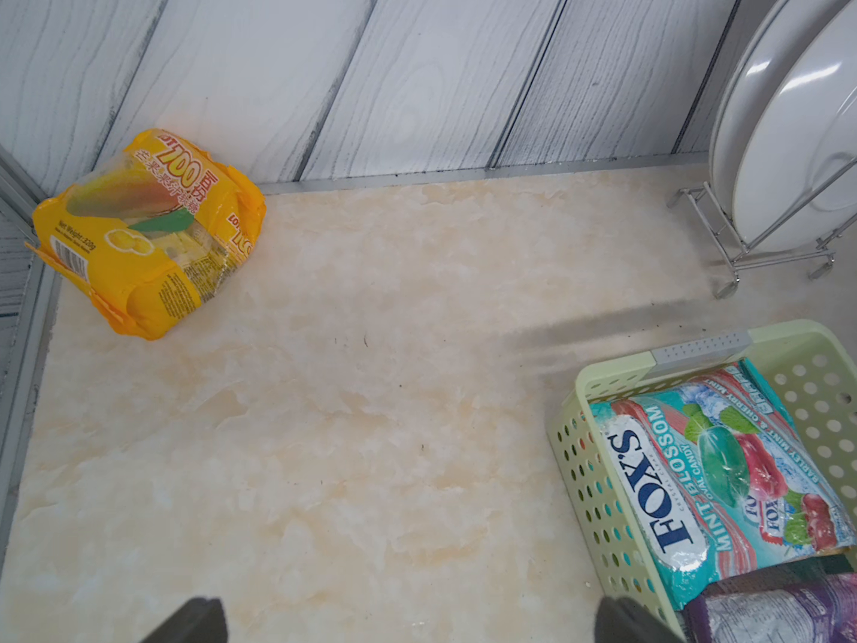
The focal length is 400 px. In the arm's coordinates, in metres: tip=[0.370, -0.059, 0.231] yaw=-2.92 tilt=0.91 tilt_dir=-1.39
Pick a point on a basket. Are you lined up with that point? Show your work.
Basket: pixel (853, 438)
Going straight down, the gripper lands at: (381, 593)
Gap right in the image ≈ 0.338 m
Gap up in the image ≈ 0.094 m
Image right, in the arm's axes = (cos(yaw), sin(yaw)) = (cos(-2.92), sin(-2.92)) = (-0.976, -0.220)
Image up, in the arm's axes = (-sin(yaw), cos(yaw)) = (0.220, -0.976)
Move = gap right × image right + gap up × image up = 0.338 × (-0.976, -0.220) + 0.094 × (0.220, -0.976) = (-0.309, -0.166) m
Target = tip + move = (0.370, -0.059) + (-0.309, -0.166) = (0.061, -0.225) m
Distance to move = √((-0.309)² + (-0.166)²) = 0.351 m
Lined up (within 0.02 m)? 0.351 ≥ 0.02, so no
